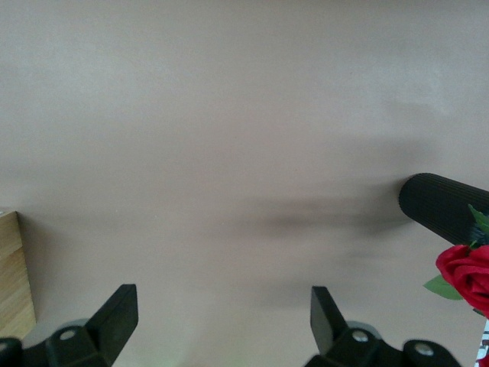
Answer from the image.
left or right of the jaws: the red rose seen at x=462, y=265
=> right
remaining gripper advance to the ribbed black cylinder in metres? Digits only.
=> 0.308
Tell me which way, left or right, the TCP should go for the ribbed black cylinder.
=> right
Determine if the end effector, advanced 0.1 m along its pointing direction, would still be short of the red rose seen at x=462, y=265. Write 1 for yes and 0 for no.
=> 0
